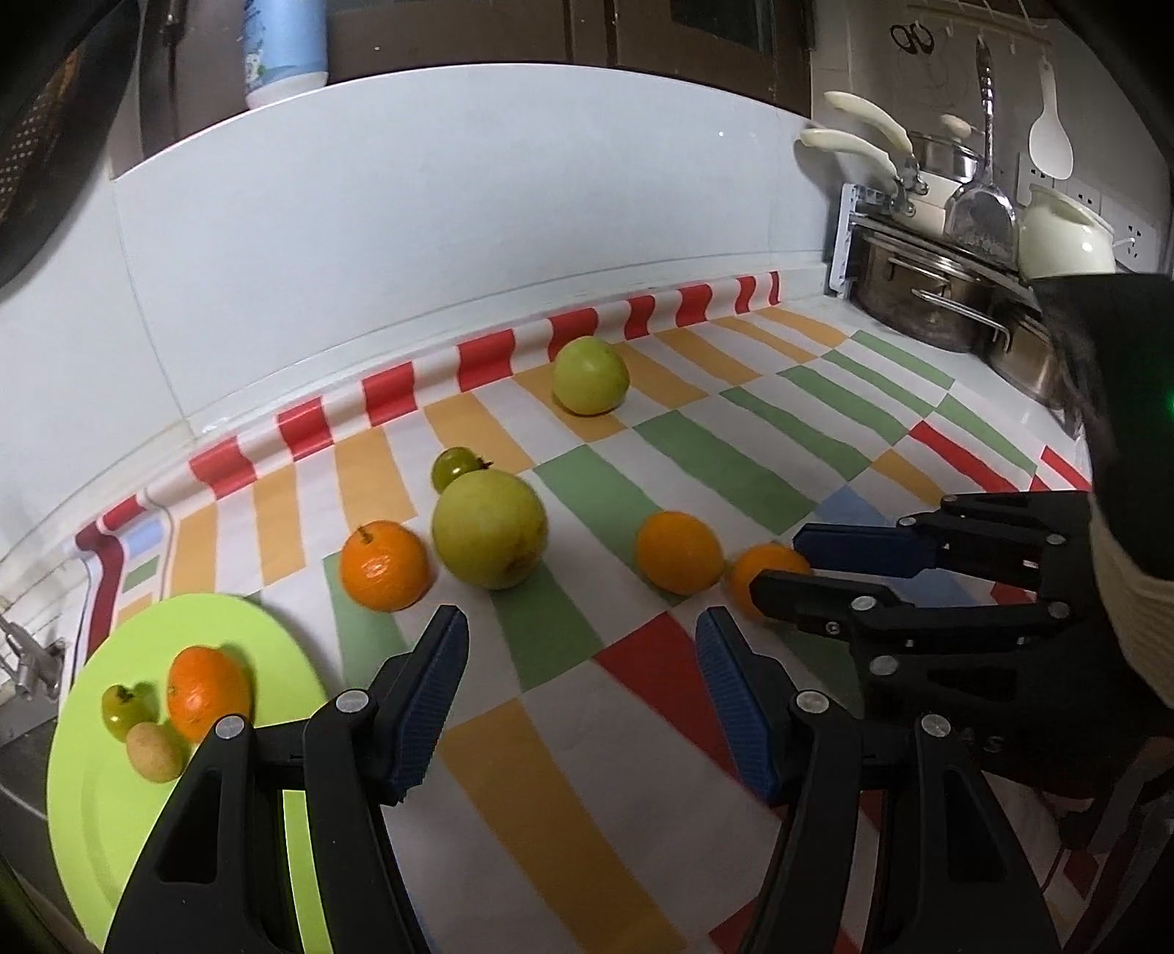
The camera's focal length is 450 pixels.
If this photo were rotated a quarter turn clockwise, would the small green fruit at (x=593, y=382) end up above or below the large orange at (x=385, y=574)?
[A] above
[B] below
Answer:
[B] below
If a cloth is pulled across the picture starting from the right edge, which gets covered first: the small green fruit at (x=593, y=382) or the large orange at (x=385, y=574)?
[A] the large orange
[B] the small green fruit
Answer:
[B] the small green fruit
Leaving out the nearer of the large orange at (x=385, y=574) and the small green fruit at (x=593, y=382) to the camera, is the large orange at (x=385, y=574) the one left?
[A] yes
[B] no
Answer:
[B] no
